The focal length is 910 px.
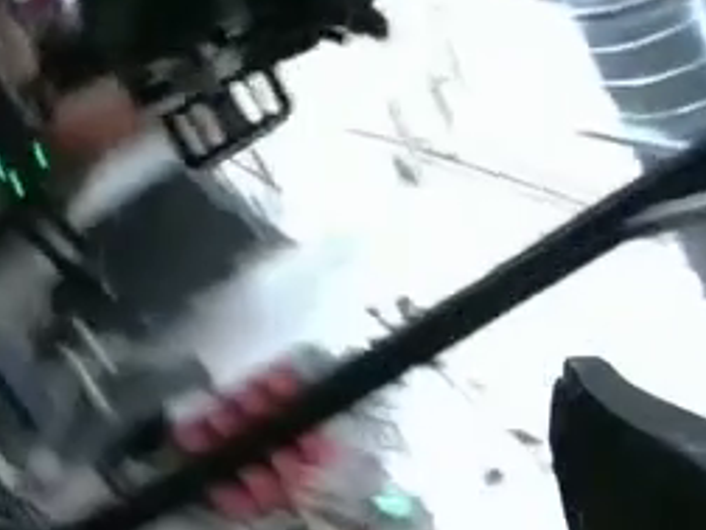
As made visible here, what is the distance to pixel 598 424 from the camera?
3.88 inches

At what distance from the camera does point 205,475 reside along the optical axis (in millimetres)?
766

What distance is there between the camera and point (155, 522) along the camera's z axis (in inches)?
30.20

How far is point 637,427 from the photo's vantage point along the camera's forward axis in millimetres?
93

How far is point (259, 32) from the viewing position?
39.6 centimetres

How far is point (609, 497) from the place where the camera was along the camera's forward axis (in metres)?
0.097

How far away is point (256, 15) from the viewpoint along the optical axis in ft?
1.290

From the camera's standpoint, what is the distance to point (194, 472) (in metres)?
0.765

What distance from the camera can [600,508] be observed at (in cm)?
9.9
